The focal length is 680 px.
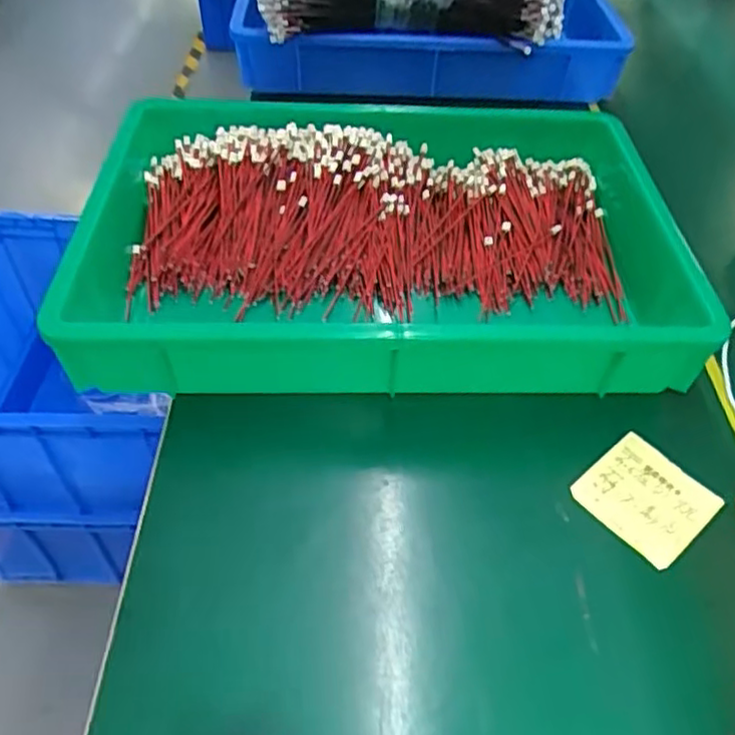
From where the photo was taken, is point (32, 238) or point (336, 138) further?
point (32, 238)

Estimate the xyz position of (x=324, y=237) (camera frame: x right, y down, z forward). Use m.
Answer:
(-0.036, -0.110, 0.572)

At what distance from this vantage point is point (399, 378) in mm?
477

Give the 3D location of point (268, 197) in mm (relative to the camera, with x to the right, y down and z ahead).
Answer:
(-86, -148, 590)

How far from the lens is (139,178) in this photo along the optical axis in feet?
1.982

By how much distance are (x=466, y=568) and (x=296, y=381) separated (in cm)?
16.9

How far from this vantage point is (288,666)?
0.363m

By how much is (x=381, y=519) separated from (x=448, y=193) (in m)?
0.345

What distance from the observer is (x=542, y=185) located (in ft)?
2.101

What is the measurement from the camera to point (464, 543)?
42.6cm

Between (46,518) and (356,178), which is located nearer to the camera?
(356,178)

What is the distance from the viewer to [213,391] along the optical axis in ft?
1.589

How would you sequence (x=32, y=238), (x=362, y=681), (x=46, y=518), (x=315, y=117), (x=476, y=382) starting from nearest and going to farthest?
(x=362, y=681) → (x=476, y=382) → (x=315, y=117) → (x=46, y=518) → (x=32, y=238)

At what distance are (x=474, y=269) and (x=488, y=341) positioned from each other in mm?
157

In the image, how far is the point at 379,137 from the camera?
61.8 centimetres

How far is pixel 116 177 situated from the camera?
60.9cm

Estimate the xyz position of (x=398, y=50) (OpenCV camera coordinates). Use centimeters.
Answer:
(3.5, -35.5, 75.0)

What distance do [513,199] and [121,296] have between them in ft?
1.176

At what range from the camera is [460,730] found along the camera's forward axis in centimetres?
34.5

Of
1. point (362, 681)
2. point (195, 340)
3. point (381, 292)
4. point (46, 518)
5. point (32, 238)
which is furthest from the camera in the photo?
point (32, 238)

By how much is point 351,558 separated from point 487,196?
14.73 inches

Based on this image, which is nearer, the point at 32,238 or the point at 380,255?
the point at 380,255

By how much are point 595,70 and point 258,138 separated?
41.3cm
